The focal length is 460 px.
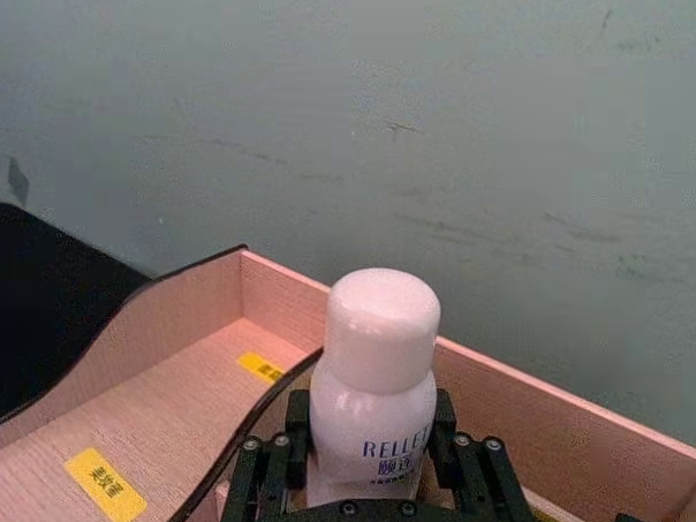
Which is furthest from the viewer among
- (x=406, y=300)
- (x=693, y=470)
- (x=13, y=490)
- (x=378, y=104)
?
(x=378, y=104)

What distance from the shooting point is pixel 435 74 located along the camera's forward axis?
272 millimetres

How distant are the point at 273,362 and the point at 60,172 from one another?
18.47 inches

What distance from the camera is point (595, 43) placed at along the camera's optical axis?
0.22 m

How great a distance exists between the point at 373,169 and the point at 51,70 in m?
0.43

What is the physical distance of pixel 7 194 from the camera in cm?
70.2

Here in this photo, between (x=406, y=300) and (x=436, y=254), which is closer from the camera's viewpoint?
(x=406, y=300)

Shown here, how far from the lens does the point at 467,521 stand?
10.0 cm

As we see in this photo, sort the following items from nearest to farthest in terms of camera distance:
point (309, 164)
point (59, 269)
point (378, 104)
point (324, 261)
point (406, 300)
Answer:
point (406, 300) → point (378, 104) → point (309, 164) → point (324, 261) → point (59, 269)

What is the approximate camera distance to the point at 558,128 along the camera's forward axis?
24.5cm

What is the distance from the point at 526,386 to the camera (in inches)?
8.24

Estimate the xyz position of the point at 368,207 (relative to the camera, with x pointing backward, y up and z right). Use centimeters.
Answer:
(-33.4, 3.9, 1.5)

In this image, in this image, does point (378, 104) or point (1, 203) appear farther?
point (1, 203)

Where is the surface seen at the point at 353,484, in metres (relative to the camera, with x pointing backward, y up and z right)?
(-0.140, -0.070, 0.002)

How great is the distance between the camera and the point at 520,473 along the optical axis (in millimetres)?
228

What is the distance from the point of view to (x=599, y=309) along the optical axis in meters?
0.27

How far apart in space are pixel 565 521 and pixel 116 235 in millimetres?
553

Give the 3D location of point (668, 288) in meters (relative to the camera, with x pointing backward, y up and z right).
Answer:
(-0.243, -0.015, 0.173)

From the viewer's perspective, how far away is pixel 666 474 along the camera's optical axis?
18.3 cm

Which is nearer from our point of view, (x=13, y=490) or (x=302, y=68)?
(x=13, y=490)

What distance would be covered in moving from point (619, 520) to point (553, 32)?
0.717 ft

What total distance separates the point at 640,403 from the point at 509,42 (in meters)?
0.23

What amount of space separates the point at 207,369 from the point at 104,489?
0.292 ft
